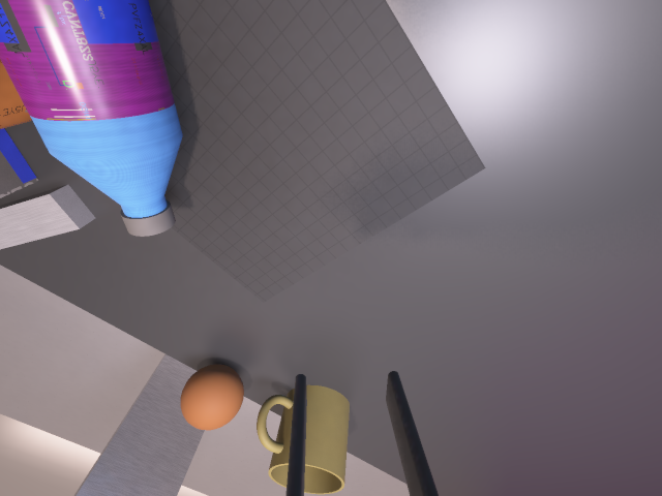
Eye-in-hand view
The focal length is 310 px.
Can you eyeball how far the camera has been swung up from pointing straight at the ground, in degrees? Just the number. 36
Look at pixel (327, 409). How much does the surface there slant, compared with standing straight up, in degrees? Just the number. 0
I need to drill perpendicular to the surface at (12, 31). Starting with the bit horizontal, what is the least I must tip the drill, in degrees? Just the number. 88
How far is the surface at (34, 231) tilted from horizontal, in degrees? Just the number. 0
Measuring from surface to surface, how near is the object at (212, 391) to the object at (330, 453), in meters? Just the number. 0.023
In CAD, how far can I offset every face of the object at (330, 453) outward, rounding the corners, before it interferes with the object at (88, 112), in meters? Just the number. 0.227
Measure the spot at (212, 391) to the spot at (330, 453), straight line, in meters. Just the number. 0.138
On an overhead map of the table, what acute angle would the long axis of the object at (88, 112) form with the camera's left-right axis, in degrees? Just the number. 89
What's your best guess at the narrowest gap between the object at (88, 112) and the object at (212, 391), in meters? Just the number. 0.193
